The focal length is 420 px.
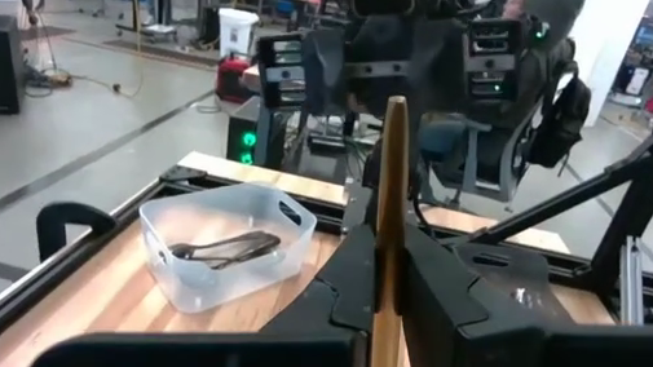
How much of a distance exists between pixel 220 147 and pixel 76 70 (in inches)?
82.86

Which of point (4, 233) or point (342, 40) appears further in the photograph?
point (4, 233)

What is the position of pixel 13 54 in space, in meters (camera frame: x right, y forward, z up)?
(-2.130, 2.906, 0.879)

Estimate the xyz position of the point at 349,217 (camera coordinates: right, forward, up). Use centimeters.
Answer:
(4.0, 69.4, -5.6)

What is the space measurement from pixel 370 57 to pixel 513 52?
0.309 ft

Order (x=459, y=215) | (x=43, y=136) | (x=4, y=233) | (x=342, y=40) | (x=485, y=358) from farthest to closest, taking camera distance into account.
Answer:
(x=43, y=136) > (x=4, y=233) > (x=459, y=215) > (x=342, y=40) > (x=485, y=358)

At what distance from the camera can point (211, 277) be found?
1.592 ft

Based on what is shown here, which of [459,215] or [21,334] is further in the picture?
[459,215]

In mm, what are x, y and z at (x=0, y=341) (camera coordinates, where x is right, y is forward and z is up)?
(-316, 421, -154)

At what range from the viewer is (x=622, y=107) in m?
4.775

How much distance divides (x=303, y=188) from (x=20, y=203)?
1.991 meters

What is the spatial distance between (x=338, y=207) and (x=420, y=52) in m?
0.483

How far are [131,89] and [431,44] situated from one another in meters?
4.158

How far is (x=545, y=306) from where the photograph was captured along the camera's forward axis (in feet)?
1.796

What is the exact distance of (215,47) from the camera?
18.163 ft

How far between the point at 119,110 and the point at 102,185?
4.079 feet

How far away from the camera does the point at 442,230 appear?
0.711 meters

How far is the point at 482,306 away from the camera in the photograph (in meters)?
0.064

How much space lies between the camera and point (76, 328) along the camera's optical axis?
0.448 meters

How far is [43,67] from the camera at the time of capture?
3.767m

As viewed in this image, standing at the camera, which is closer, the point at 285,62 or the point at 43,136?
the point at 285,62

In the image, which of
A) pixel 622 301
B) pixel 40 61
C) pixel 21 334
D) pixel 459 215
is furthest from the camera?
pixel 40 61

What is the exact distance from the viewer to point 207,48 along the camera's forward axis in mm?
5513
